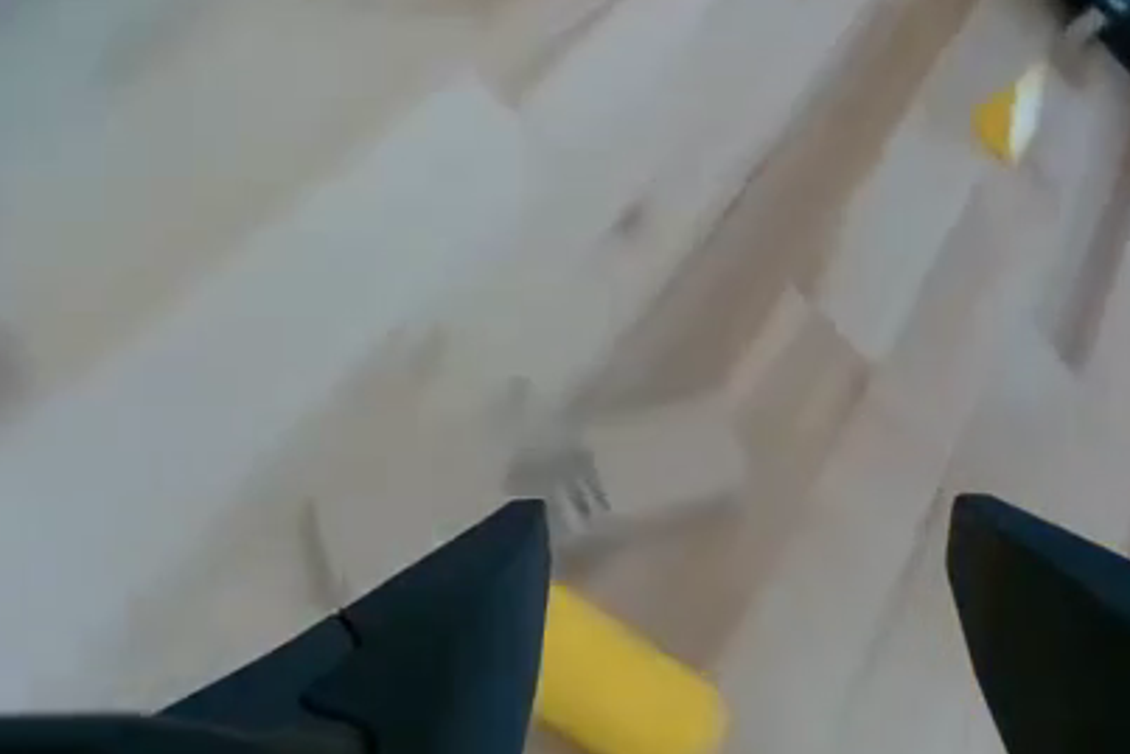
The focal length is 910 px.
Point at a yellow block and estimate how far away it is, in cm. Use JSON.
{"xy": [629, 704], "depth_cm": 21.9}
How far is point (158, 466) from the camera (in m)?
0.21
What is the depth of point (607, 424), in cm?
25.4
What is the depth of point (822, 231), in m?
0.34
